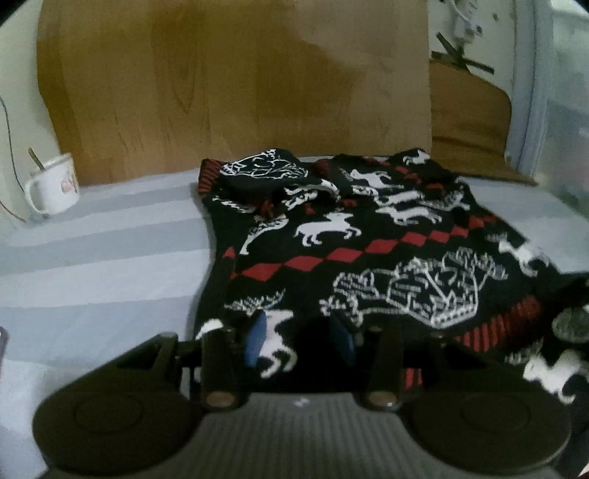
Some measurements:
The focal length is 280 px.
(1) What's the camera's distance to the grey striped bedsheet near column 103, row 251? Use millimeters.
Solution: 240
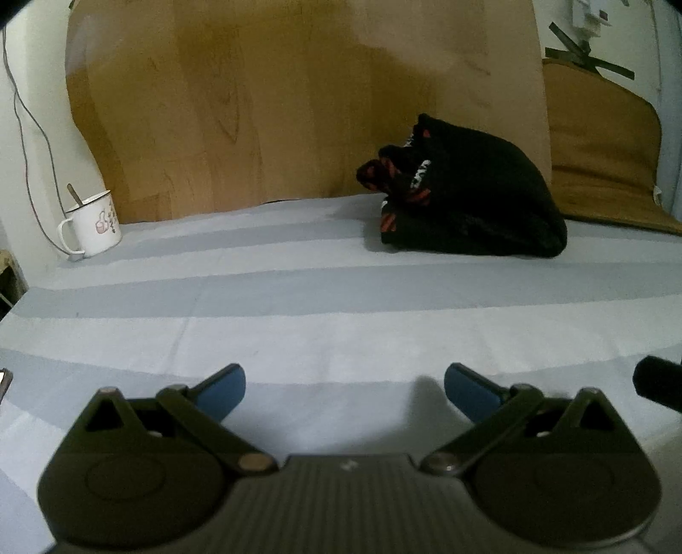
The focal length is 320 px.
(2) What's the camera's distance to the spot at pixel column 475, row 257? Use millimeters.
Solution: 274
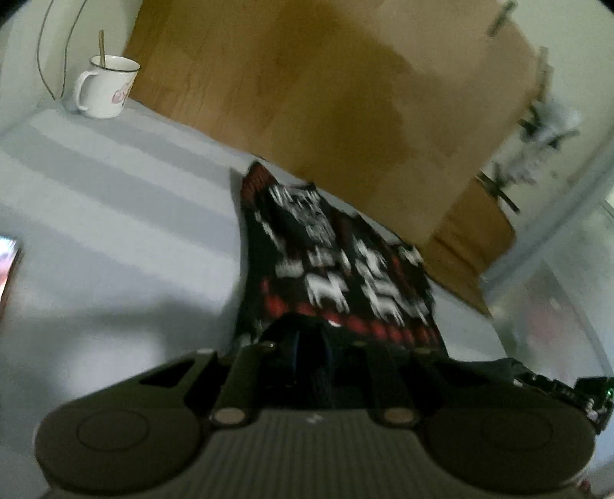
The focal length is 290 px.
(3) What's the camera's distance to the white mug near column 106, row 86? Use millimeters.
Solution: 265
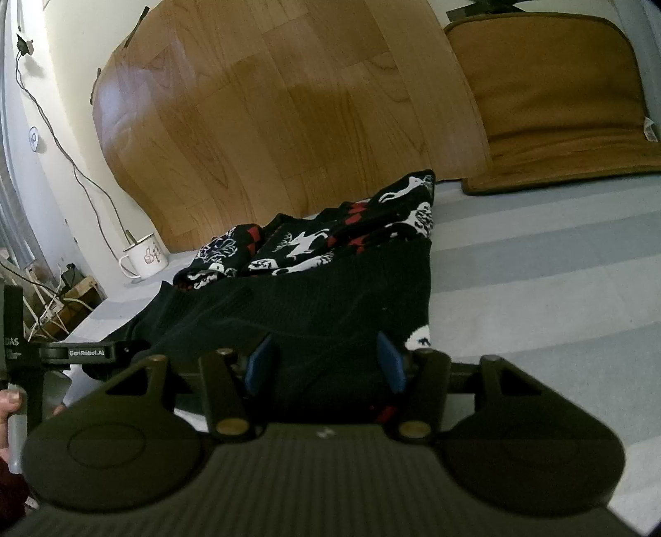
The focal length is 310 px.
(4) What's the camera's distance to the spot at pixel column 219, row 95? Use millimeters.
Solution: 421
